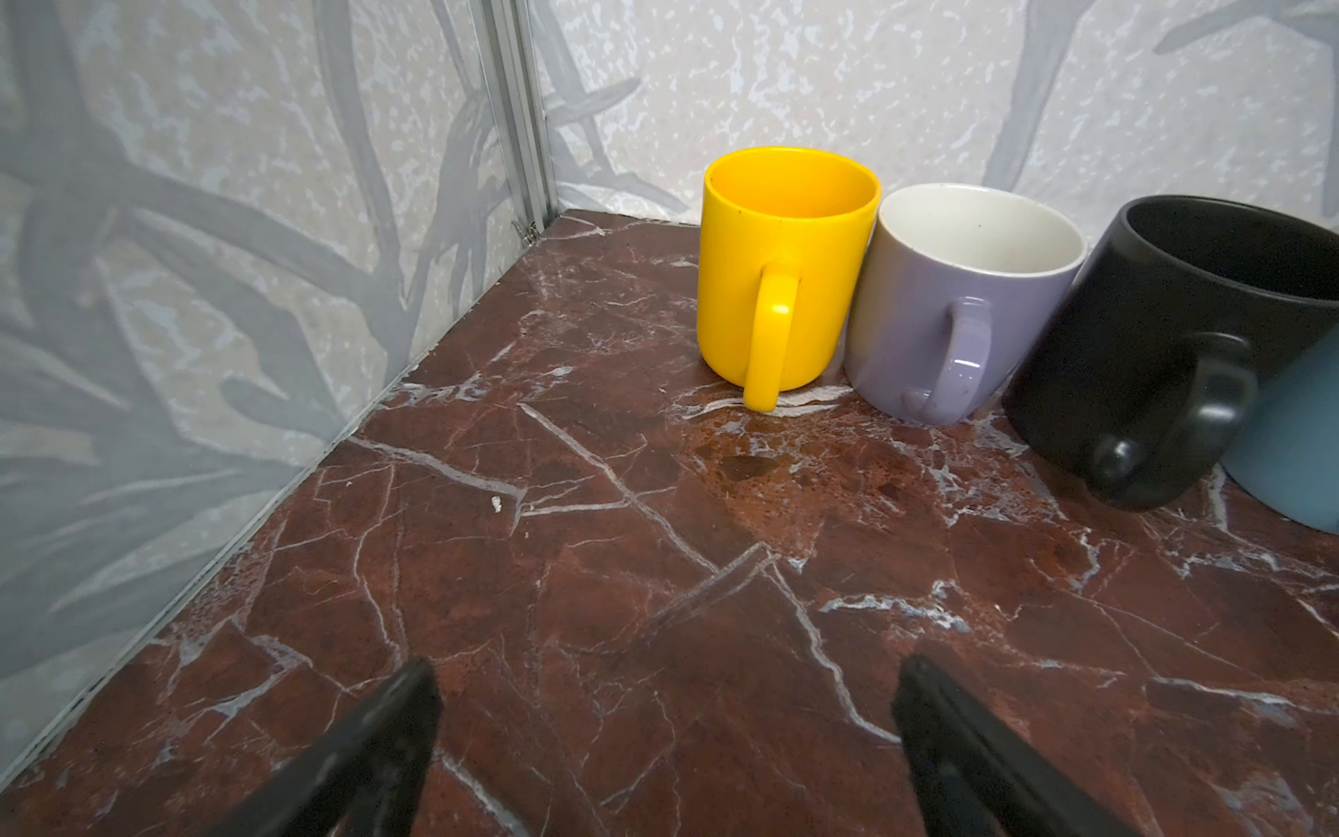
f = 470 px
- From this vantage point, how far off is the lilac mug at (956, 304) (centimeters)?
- 19.3 centimeters
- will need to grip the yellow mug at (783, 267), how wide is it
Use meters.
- 0.073 meters
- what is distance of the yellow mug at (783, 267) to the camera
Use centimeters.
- 19.6 centimeters
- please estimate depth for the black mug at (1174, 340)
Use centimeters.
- 17.5 centimeters
